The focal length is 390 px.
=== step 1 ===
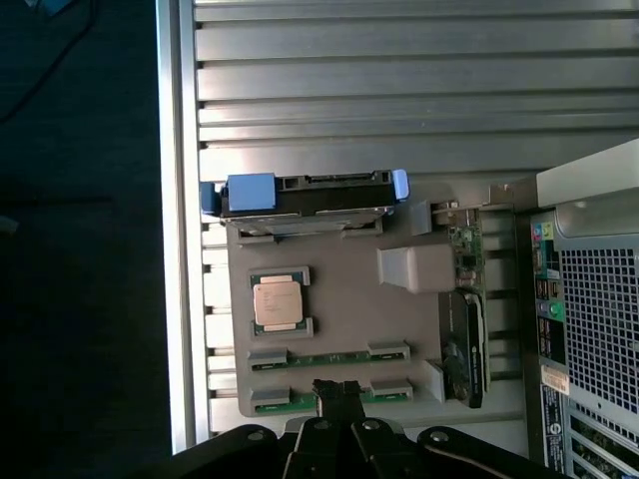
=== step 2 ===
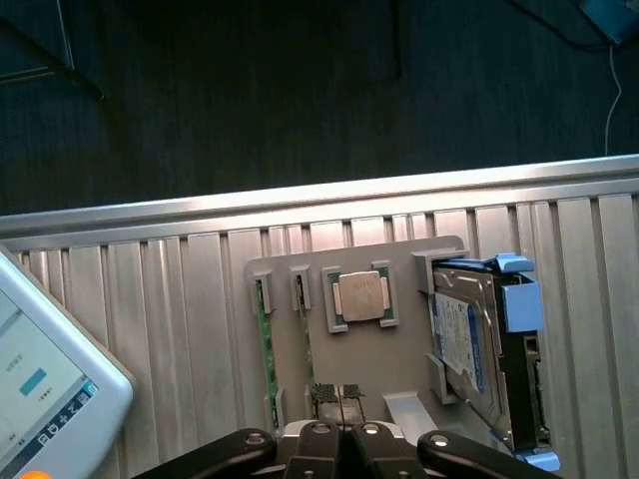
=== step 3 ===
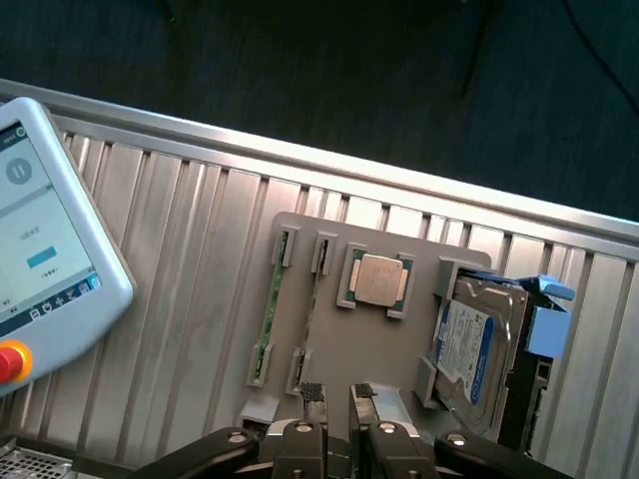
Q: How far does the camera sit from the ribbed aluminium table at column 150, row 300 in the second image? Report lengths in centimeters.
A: 38.5 centimeters
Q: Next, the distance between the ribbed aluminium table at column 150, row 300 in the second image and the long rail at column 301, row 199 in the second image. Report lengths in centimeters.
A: 17.9 centimeters
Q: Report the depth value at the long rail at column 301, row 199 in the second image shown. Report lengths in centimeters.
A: 38.2 centimeters
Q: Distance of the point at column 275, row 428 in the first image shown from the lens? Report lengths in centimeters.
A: 37.1 centimeters
